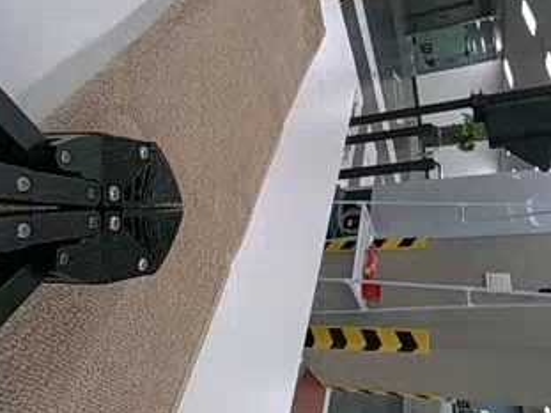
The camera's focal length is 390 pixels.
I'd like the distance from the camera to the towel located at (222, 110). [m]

0.328 m

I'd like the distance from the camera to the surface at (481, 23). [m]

9.057 m

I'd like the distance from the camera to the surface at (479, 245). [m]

2.141 m

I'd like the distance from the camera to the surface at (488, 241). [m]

2.133 m

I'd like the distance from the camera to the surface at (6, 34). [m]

0.200 m

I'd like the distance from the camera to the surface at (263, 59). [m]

0.405 m

